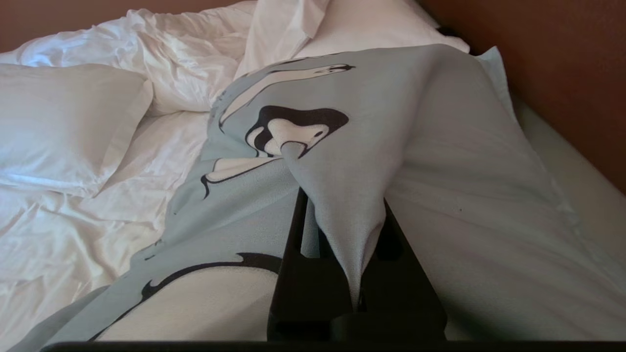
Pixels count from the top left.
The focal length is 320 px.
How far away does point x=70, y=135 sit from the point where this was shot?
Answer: 80.1 cm
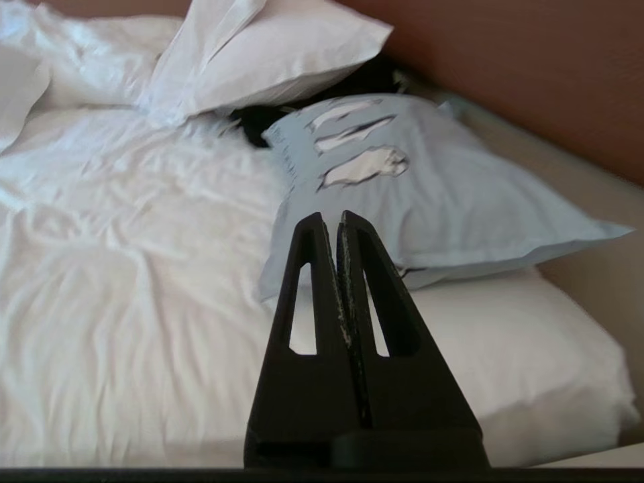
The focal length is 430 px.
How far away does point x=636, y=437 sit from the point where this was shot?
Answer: 58.6 cm
